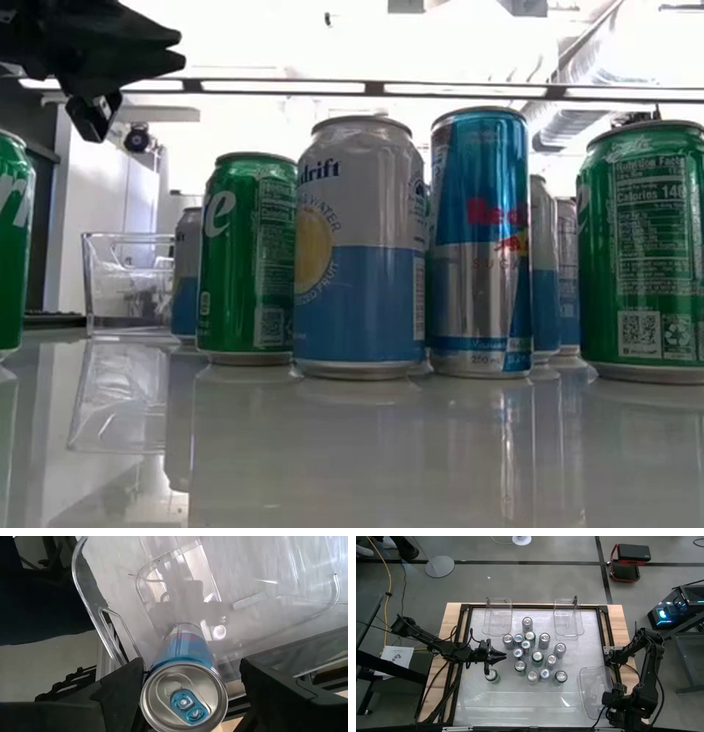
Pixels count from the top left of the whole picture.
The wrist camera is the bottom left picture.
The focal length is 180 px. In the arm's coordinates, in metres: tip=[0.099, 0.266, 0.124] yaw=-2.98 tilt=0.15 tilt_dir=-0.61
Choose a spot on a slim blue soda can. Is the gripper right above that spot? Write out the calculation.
Slim blue soda can: pixel (185, 696)
Where the gripper would land: (193, 664)
Error right in the picture ≈ -0.005 m
Error up in the picture ≈ -0.016 m
Picture right, in the arm's axes = (cos(yaw), sin(yaw)) = (cos(-2.98), sin(-2.98)) = (-0.987, -0.161)
Picture up, in the arm's axes = (-sin(yaw), cos(yaw)) = (0.161, -0.987)
Move = error right × picture right + error up × picture up = -0.005 × (-0.987, -0.161) + (-0.016) × (0.161, -0.987) = (0.002, 0.017) m
New position = tip + move = (0.099, 0.266) + (0.002, 0.017) = (0.101, 0.283) m
Length of the move = √(0.002² + 0.017²) = 0.017 m
Lined up (within 0.02 m)? 0.017 < 0.02, so yes
